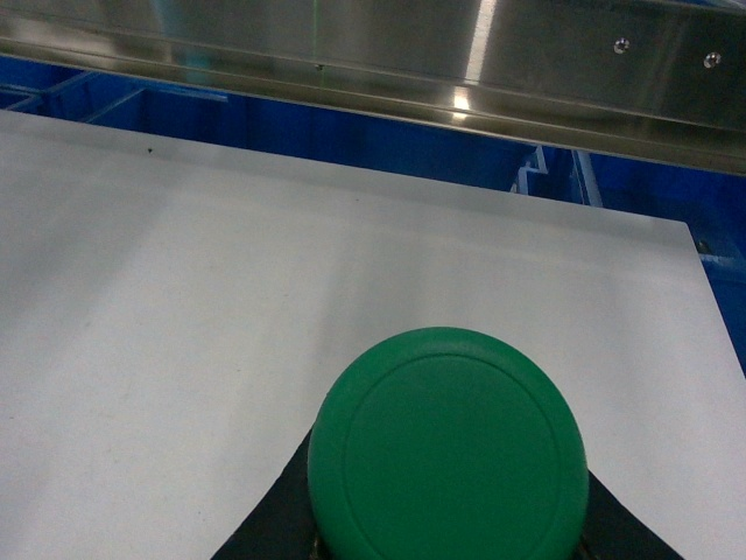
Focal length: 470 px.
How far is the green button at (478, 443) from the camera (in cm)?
6.6
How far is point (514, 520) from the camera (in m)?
0.060
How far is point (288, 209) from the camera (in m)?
0.398
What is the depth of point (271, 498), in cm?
6.6
